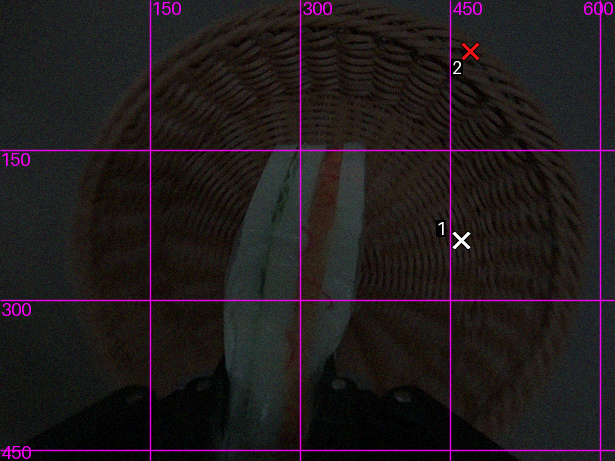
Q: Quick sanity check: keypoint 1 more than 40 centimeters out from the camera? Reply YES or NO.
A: NO.
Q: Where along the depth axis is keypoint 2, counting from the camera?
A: That's 18.4 centimeters.
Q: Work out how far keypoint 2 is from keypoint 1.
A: Approximately 11.2 centimeters.
